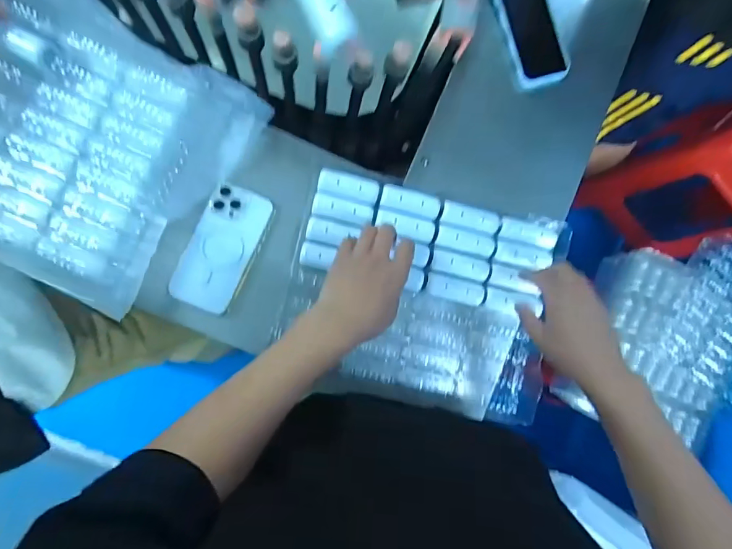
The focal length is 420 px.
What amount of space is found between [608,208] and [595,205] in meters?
0.042

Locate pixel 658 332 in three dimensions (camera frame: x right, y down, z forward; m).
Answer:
(0.602, 0.119, 0.874)

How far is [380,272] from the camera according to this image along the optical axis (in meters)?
0.454

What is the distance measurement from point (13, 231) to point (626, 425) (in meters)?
0.658

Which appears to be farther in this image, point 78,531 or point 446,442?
point 446,442

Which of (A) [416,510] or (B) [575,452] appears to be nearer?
(A) [416,510]

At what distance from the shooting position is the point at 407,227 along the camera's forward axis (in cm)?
54.4

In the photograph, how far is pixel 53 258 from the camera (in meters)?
0.460

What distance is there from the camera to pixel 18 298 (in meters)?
0.484

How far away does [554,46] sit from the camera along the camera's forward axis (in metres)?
0.621

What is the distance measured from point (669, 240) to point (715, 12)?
0.806 m

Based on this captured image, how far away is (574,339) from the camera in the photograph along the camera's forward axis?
444mm

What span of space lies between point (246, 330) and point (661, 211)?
1318 mm

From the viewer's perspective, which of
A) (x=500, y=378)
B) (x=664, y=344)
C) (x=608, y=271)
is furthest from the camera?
(x=608, y=271)

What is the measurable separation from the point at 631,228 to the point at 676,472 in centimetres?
125.9

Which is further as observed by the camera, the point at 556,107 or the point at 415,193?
the point at 556,107

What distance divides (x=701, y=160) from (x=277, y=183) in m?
1.197

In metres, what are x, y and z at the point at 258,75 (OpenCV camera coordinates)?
(-0.124, -0.229, 0.489)

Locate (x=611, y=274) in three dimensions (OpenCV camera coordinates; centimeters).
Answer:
(55.2, 0.1, 95.5)

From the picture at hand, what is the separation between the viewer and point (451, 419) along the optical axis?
1.794 feet

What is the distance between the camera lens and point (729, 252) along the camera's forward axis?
878 millimetres

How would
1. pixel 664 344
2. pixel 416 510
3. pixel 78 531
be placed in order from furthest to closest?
pixel 664 344, pixel 416 510, pixel 78 531

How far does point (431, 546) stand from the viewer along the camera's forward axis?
507 mm
